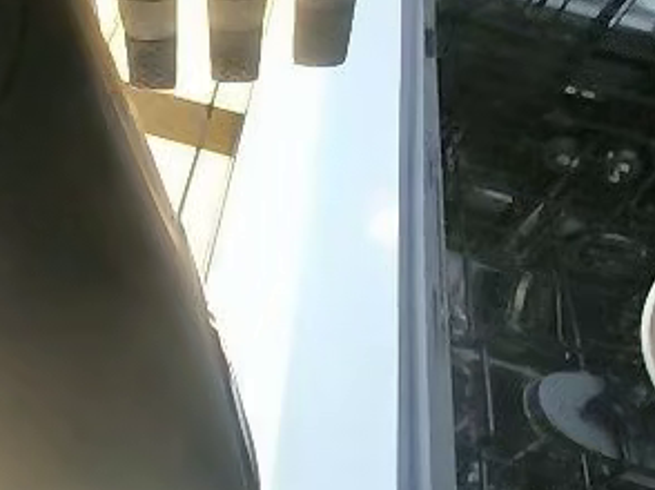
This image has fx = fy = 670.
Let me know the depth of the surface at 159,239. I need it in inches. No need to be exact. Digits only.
3

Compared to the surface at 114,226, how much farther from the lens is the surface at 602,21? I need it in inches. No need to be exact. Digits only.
19

